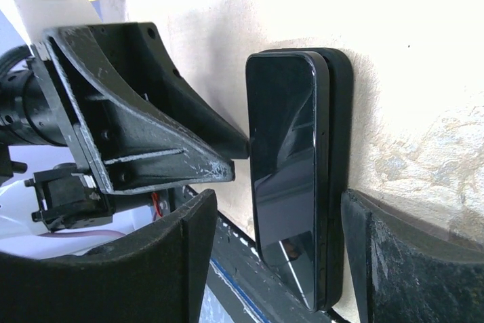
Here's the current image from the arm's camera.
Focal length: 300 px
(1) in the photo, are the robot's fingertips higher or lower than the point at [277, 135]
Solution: In the photo, the robot's fingertips appear lower than the point at [277, 135].
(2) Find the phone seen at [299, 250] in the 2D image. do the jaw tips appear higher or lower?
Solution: The jaw tips are higher in the 2D image.
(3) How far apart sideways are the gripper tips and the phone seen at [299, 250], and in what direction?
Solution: That's 1 cm to the right.
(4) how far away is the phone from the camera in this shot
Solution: About 17 cm.
